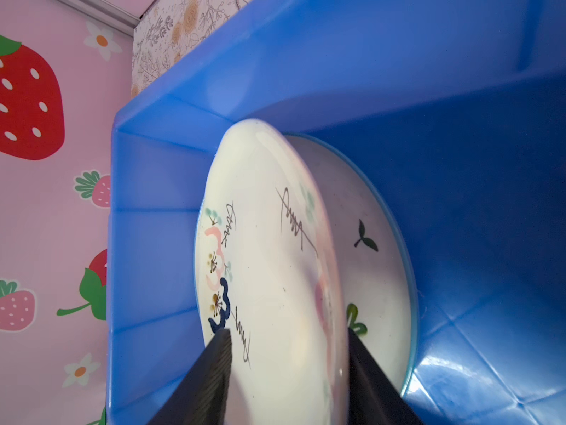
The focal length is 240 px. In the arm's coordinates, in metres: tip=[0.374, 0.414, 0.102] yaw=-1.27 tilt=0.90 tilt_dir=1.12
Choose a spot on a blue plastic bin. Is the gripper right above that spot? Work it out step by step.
Blue plastic bin: pixel (464, 184)
Spot straight below the gripper: (356, 304)
Gap right in the image: about 0.055 m
Gap up in the image: about 0.063 m
Image right, in the arm's axes = (cos(yaw), sin(yaw)) = (cos(-1.27), sin(-1.27)) = (0.296, -0.955)
Image up, in the arm's axes = (-sin(yaw), cos(yaw)) = (0.955, 0.296)
Move = gap right * image right + gap up * image up = 0.055 * (0.296, -0.955) + 0.063 * (0.955, 0.296) = (0.076, -0.034) m
Goal = tip + move = (0.374, 0.414) + (0.076, -0.034) = (0.450, 0.380) m
Distance to move = sqrt(0.076^2 + (-0.034)^2) = 0.083 m
Lined up (within 0.02 m)? 0.083 >= 0.02, so no
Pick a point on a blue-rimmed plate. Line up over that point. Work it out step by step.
Blue-rimmed plate: pixel (372, 265)
Spot straight below the gripper: (356, 304)
Gap right in the image: about 0.011 m
Gap up in the image: about 0.023 m
Image right, in the arm's axes = (cos(yaw), sin(yaw)) = (cos(-1.27), sin(-1.27)) = (0.296, -0.955)
Image up, in the arm's axes = (-sin(yaw), cos(yaw)) = (0.955, 0.296)
Move = gap right * image right + gap up * image up = 0.011 * (0.296, -0.955) + 0.023 * (0.955, 0.296) = (0.025, -0.004) m
Goal = tip + move = (0.374, 0.414) + (0.025, -0.004) = (0.399, 0.410) m
Distance to move = sqrt(0.025^2 + (-0.004)^2) = 0.025 m
Lined up already (within 0.02 m)? 0.025 >= 0.02, so no
